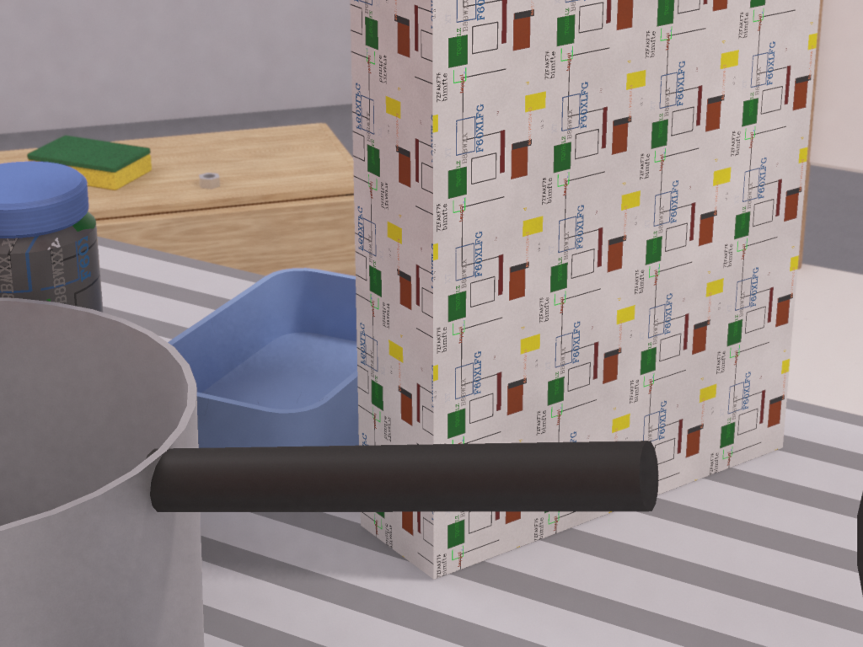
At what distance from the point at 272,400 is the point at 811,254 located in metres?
2.606

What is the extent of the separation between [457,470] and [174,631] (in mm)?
139

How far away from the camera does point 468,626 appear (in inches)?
28.84

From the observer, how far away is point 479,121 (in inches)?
27.45

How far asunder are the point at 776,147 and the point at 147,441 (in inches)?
11.66

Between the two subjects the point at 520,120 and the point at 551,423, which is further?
the point at 551,423

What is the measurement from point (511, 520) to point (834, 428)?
0.197 metres

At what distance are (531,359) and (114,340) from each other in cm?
16.8

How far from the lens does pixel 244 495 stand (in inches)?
23.81

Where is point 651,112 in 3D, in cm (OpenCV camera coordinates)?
(8.9, -8.5, 74.8)

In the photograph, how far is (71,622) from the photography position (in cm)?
60.3

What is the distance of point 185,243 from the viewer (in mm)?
1795

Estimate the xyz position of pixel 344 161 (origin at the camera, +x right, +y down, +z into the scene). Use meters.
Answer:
(-0.090, -0.167, 1.902)

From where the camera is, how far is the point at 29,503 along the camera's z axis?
2.543 ft

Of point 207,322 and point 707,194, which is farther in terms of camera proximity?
point 207,322

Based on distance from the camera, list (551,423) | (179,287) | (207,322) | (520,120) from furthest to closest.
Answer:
(179,287) → (207,322) → (551,423) → (520,120)

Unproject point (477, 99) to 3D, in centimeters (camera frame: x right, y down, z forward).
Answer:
(1.7, -8.4, 69.3)

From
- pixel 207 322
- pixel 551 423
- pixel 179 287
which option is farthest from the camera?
pixel 179 287

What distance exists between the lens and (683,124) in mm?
761

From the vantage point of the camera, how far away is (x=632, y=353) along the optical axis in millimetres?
788

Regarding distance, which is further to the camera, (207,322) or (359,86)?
(207,322)

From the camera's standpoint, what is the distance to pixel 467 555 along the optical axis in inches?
30.32

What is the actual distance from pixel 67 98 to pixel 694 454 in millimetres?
3415
